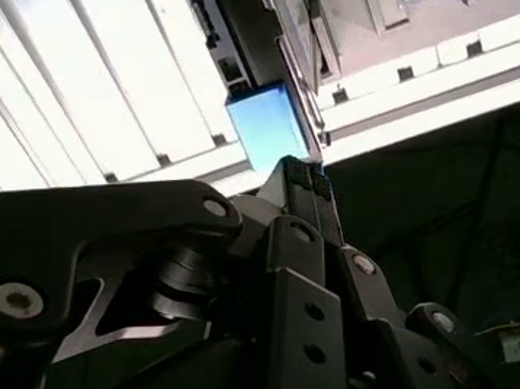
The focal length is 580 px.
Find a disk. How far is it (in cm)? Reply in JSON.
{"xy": [265, 128], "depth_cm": 18.8}
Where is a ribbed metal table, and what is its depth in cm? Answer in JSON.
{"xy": [16, 52], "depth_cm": 33.8}
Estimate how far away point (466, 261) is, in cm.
139.6
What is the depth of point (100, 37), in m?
0.331
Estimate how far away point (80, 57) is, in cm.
33.8
